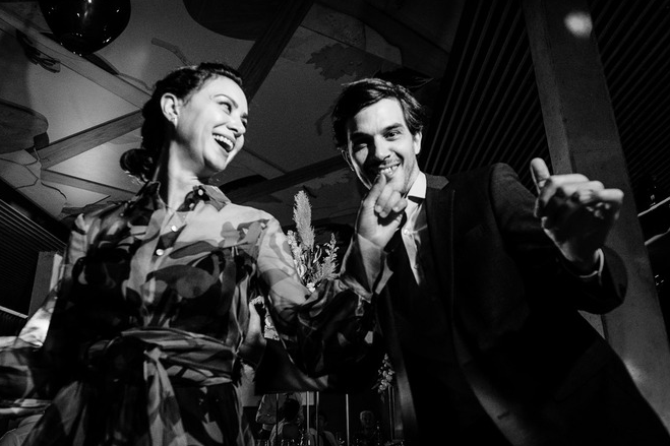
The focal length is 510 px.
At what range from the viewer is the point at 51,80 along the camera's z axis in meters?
5.91

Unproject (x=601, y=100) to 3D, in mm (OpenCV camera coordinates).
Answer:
(1746, -806, 3524)

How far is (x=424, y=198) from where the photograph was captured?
1.30 metres

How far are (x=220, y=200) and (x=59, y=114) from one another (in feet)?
20.8

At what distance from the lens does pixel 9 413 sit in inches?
35.9

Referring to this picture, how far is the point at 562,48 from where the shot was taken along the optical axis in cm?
372

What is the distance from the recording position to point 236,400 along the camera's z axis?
965 mm

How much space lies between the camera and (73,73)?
19.0 feet

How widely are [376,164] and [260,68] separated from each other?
4889 millimetres

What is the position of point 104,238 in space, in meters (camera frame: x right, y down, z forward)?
(-0.51, 0.03, 1.09)

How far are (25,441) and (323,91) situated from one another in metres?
5.93

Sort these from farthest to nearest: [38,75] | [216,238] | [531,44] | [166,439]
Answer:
[38,75]
[531,44]
[216,238]
[166,439]

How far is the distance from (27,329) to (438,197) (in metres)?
0.95

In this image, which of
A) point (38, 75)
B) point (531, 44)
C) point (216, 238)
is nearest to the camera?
point (216, 238)

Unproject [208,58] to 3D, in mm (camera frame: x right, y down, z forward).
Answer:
(-1403, -1820, 5652)

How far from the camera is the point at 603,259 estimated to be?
94cm

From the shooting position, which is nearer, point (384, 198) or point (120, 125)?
point (384, 198)

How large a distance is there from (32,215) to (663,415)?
927cm

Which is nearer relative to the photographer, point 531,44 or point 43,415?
point 43,415

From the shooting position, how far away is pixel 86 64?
5649 millimetres

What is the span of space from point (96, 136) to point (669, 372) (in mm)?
6798

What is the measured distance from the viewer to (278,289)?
102cm

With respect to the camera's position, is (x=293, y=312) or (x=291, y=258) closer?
(x=293, y=312)
